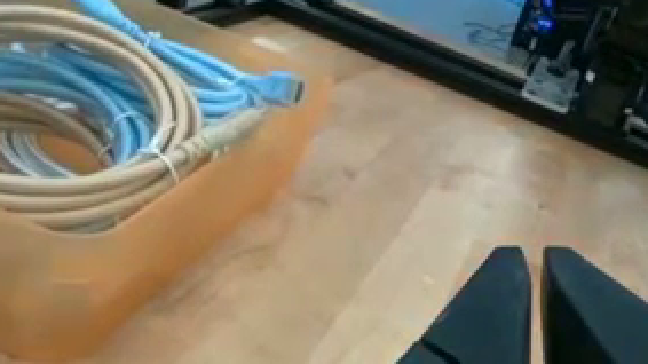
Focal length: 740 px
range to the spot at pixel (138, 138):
0.38 meters
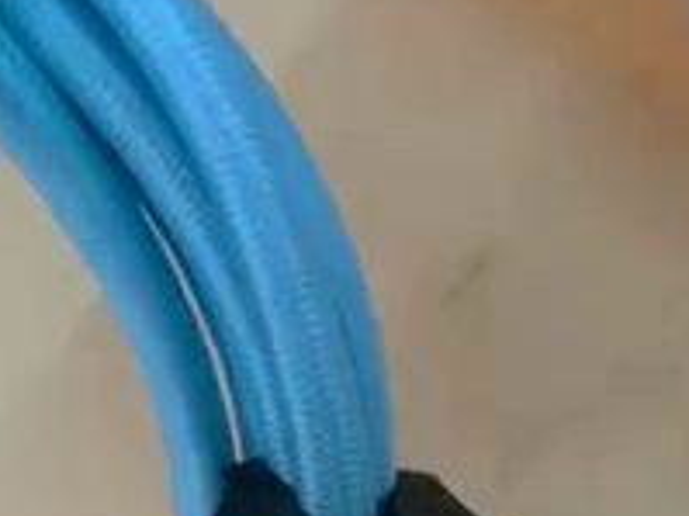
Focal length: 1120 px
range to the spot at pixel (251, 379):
0.10 meters
